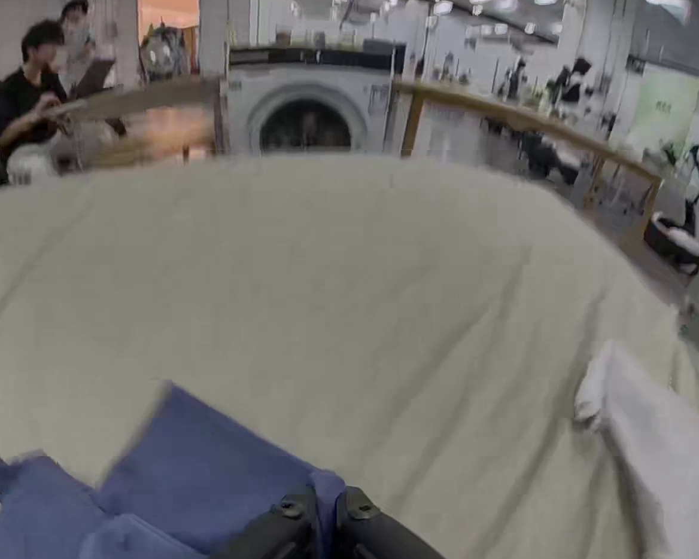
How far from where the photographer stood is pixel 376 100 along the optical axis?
46.42 inches

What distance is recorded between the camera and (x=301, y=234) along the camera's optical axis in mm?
432

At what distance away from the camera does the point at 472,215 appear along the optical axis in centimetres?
55.2

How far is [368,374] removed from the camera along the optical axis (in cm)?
26.7

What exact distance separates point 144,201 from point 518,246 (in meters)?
0.609

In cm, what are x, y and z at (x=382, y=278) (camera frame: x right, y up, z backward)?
(3.6, 0.1, -37.2)

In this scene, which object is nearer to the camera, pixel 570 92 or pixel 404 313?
pixel 404 313

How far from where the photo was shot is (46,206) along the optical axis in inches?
20.21

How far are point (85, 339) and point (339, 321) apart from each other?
250mm

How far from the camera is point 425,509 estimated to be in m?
0.183

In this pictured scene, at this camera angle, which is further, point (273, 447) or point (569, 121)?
point (569, 121)

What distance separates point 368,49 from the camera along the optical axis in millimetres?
1071

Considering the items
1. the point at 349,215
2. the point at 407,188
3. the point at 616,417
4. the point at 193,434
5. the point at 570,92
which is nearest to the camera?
the point at 193,434

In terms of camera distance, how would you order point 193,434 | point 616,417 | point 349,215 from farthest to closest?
point 349,215
point 616,417
point 193,434

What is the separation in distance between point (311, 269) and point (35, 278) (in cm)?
37.6

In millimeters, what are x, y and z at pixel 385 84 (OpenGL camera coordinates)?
(140, 725, -1142)

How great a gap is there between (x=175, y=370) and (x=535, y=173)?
13.918 ft

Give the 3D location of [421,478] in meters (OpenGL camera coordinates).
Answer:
(0.052, -0.133, -0.200)

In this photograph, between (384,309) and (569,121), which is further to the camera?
(569,121)

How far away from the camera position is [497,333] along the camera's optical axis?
322mm

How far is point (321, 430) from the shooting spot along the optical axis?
0.224 m

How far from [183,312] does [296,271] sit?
0.127m
